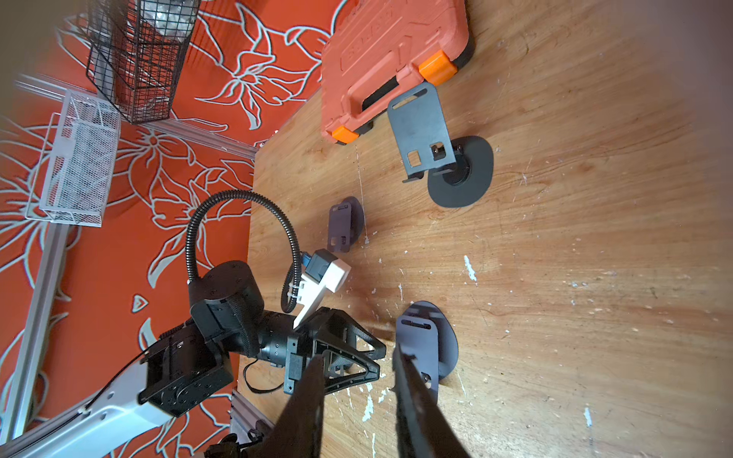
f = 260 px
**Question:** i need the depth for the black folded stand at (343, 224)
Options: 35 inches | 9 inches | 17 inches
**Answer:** 17 inches

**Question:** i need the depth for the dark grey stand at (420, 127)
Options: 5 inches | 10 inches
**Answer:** 10 inches

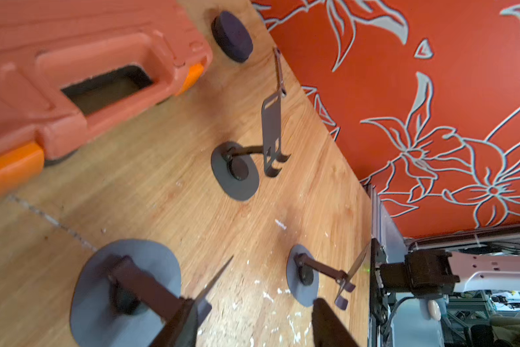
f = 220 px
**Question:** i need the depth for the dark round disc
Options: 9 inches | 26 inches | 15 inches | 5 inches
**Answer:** 15 inches

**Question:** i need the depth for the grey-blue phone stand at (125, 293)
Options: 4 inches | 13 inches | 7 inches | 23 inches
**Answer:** 7 inches

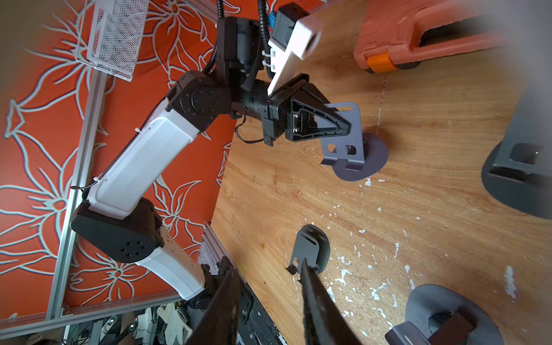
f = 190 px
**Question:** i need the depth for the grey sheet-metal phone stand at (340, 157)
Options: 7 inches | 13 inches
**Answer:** 13 inches

